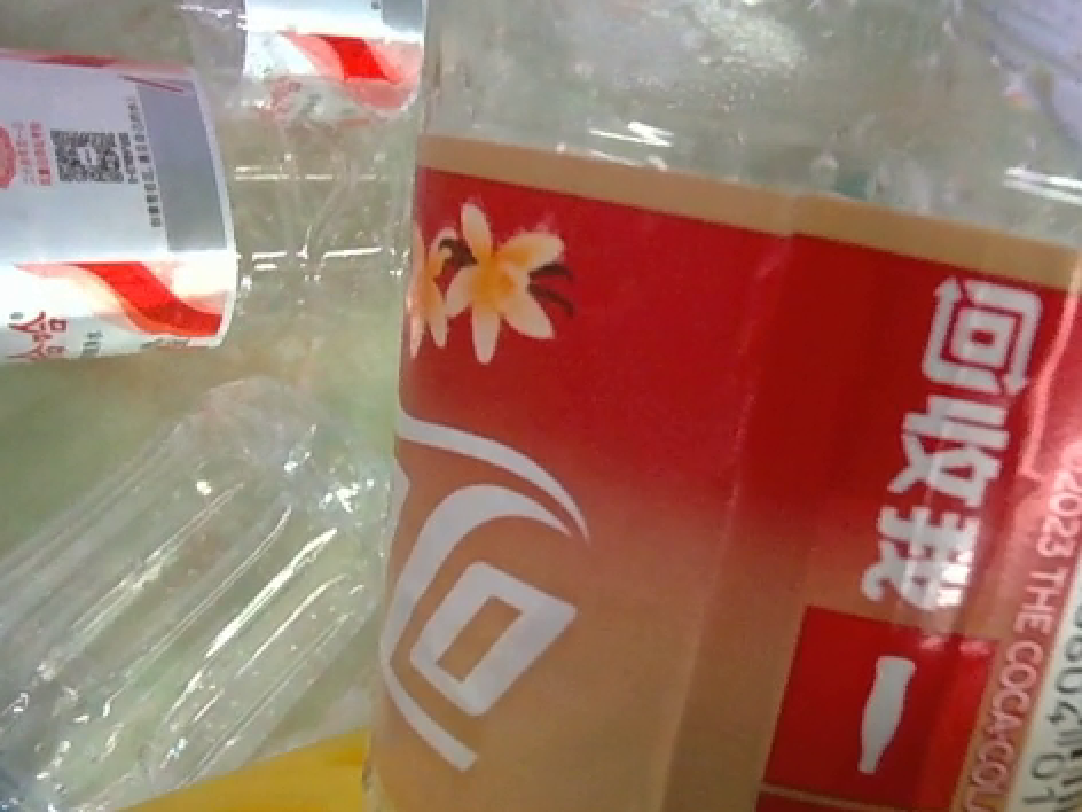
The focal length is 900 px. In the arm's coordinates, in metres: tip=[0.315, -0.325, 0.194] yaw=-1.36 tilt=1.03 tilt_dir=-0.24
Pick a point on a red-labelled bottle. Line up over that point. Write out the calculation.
Red-labelled bottle: pixel (812, 563)
Going straight down, the gripper lands at: (684, 703)
Offset right in the image ~ -0.022 m (measured parallel to the ground, though from here the point appears right of the landing spot)
Offset up in the image ~ 0.005 m
Image right, in the arm's axes = (cos(yaw), sin(yaw)) = (cos(-1.36), sin(-1.36)) = (0.209, -0.978)
Image up, in the arm's axes = (-sin(yaw), cos(yaw)) = (0.978, 0.209)
Move = offset right * image right + offset up * image up = -0.022 * (0.209, -0.978) + 0.005 * (0.978, 0.209) = (0.000, 0.023) m
Goal = tip + move = (0.315, -0.325) + (0.000, 0.023) = (0.315, -0.302) m
Length of the move = sqrt(0.000**2 + 0.023**2) = 0.023 m
Lined up before moving (within 0.02 m)? 0.023 >= 0.02, so no
